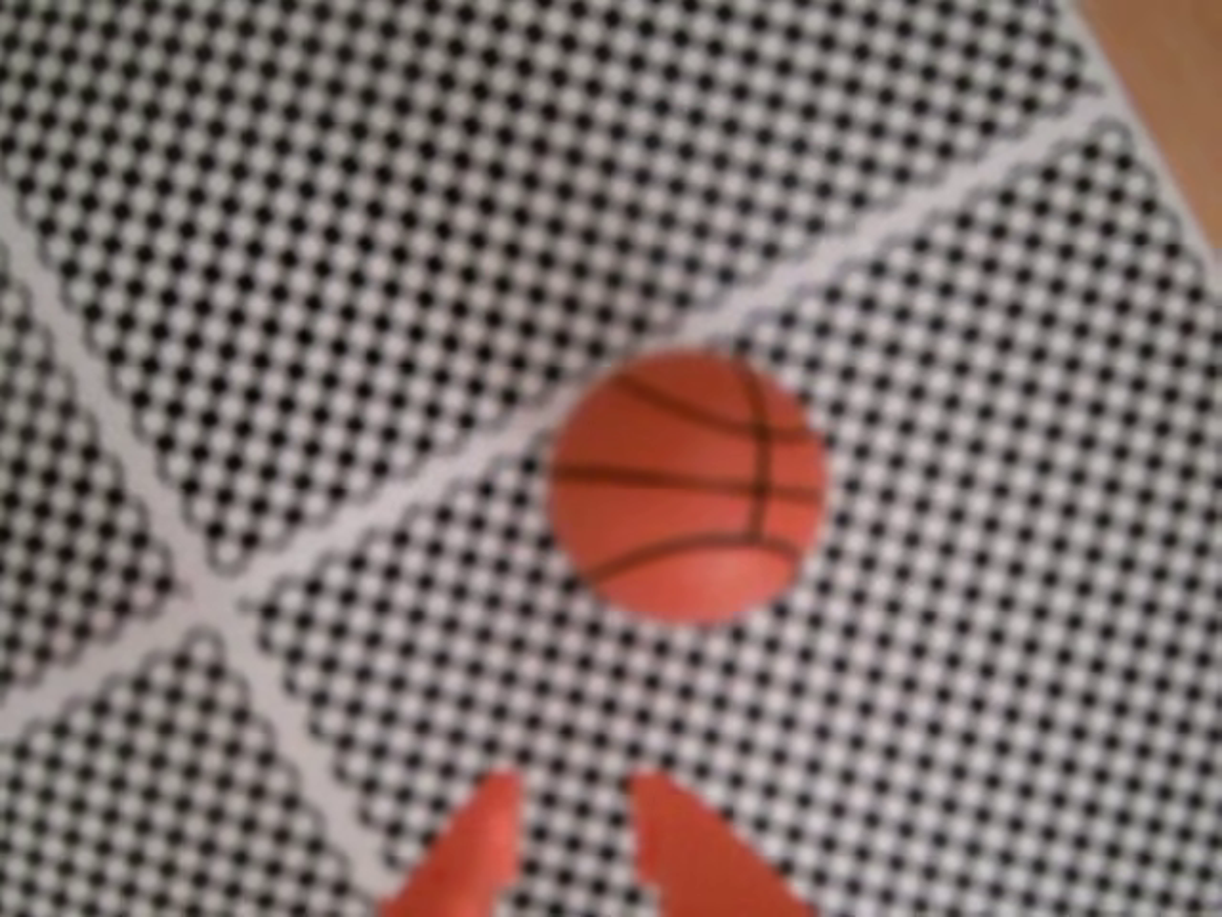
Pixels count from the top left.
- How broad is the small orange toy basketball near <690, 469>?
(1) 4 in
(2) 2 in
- 2
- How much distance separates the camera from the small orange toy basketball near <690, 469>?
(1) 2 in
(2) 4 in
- 2
